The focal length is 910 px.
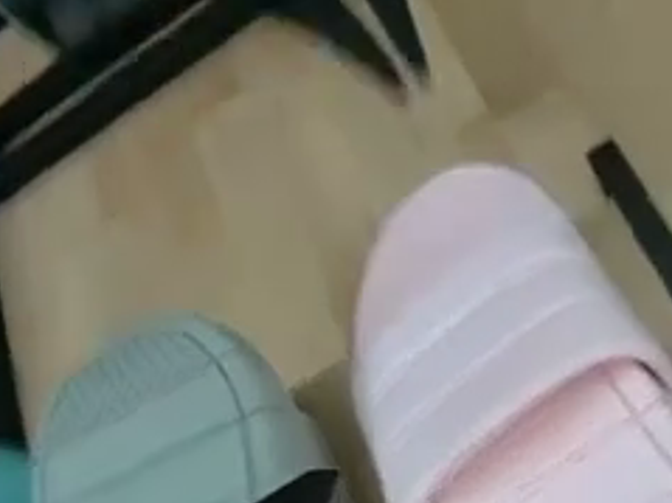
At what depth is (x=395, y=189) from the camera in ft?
1.95

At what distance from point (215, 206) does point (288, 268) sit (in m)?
0.09

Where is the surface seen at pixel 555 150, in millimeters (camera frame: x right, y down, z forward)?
(134, -61, 548)

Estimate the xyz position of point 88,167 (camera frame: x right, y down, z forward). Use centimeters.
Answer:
(-18.9, -6.3, 75.4)

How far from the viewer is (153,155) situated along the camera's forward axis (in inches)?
28.39

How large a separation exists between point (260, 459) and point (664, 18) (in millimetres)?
389

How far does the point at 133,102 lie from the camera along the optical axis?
2.476 ft

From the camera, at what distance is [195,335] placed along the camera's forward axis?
35.7 centimetres

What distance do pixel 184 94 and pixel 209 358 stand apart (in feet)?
1.39

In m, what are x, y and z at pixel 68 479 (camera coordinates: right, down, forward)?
(-0.098, 0.085, 0.346)

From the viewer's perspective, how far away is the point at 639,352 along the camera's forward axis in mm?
256

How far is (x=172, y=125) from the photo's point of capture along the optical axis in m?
0.73

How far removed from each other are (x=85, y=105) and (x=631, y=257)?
457mm

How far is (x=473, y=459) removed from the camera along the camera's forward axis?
0.891ft

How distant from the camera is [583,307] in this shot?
27.7 cm

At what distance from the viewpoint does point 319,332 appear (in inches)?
22.68
